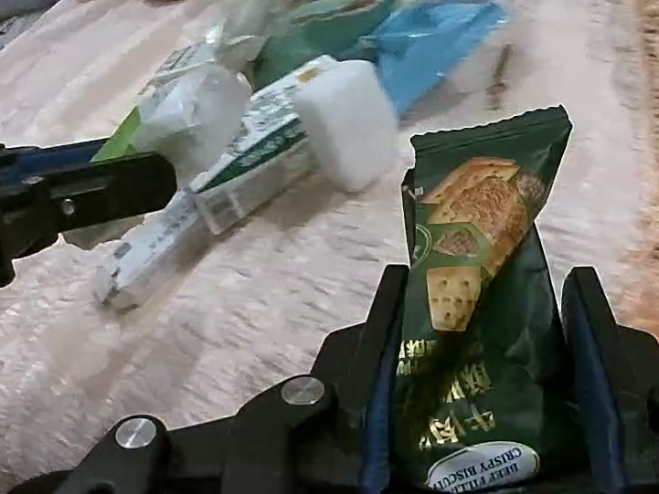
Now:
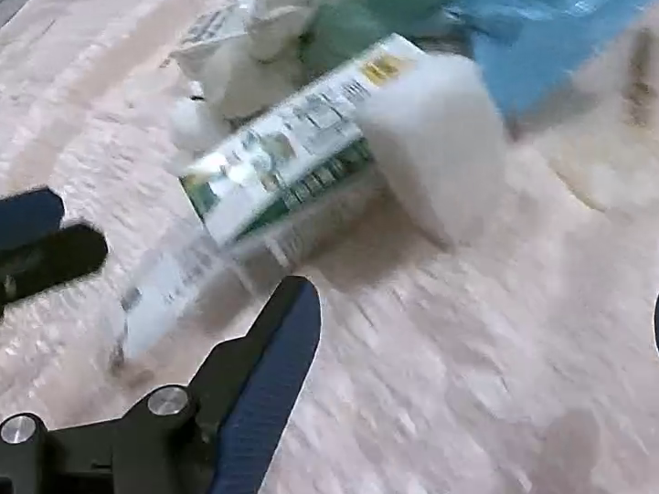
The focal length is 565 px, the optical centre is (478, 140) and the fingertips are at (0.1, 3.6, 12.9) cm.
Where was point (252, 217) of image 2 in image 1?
[217, 174]
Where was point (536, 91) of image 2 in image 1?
[421, 89]
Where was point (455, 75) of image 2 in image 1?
[360, 72]
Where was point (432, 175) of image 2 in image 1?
[342, 141]
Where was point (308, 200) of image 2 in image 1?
[258, 164]
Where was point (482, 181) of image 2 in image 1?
[379, 148]
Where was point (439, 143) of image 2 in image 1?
[347, 118]
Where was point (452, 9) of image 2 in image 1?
[367, 37]
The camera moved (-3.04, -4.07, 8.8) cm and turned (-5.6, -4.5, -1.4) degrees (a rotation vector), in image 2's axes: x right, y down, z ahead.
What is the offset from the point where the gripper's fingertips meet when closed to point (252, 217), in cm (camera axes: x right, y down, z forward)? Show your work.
Same point in image 1: (217, 174)
Lens distortion: large, but it mostly cancels out here
Corrected for the turn = (217, 174) rotated by (5.6, 4.5, 1.4) degrees = (269, 113)
Parallax in y = 113 − 217 = -104 px
Pixels from centre = 113 − 140 = -27 px
Depth = (focal length × move down − pixels from centre × move ahead) / parallax = (565 × (-4.07) − (-27) × 8.8) / (-104) = (-2299.55 − (-237.6)) / (-104) = -2061.95 / (-104) = 19.8 cm
Right of the camera ≈ -8.4 cm
Down from the camera ≈ 2.9 cm
Offset = (right, down, depth) − fingertips = (-8.4, 2.9, 19.8) − (0.1, 3.6, 12.9) = (-8.5, -0.7, 6.9) cm
Is that point where the fingertips would close? no
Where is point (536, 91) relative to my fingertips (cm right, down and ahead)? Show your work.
Same point in image 1: (421, 89)
Lens distortion: small
Corrected for the turn = (421, 89) rotated by (5.6, 4.5, 1.4) degrees = (467, 32)
Parallax in x = 467 − 536 = -69 px
Pixels from centre = 467 − 478 = -11 px
Depth = (focal length × move right − pixels from centre × move ahead) / parallax = (565 × (-3.04) − (-11) × 8.8) / (-69) = (-1717.6 − (-96.8)) / (-69) = -1620.8 / (-69) = 23.5 cm
Right of the camera = (x − centre x) × depth / focal length = (536 − 478) × 23.5 / 565 = 2.4 cm
Down from the camera = (y − centre y) × depth / focal length = (91 − 140) × 23.5 / 565 = -2.0 cm
Offset = (right, down, depth) − fingertips = (2.4, -2.0, 23.5) − (0.1, 3.6, 12.9) = (2.3, -5.6, 10.6) cm
Is that point where the fingertips would close? no
